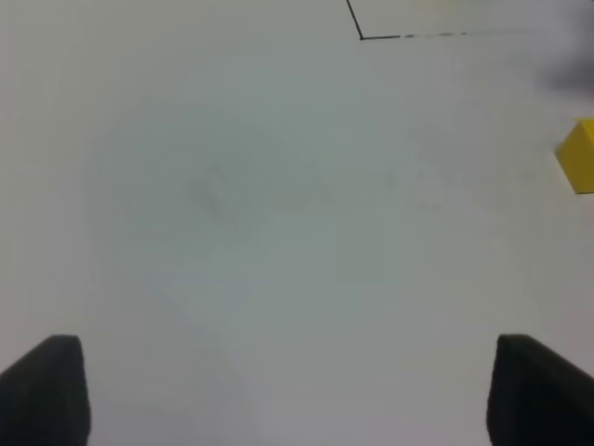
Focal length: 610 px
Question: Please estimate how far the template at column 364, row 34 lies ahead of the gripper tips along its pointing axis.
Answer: That'd be 42.6 centimetres.

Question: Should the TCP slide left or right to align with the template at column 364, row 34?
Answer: Right, no doubt.

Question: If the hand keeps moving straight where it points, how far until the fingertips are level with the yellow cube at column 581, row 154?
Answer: 30.7 centimetres along the approach axis.

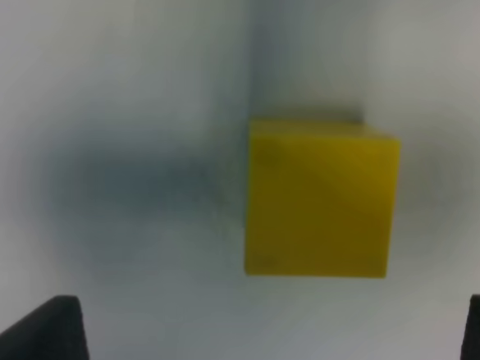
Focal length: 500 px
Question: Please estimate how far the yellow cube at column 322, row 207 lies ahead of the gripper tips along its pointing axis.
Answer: That'd be 1.8 centimetres.

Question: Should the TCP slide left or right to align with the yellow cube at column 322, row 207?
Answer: Right, no doubt.

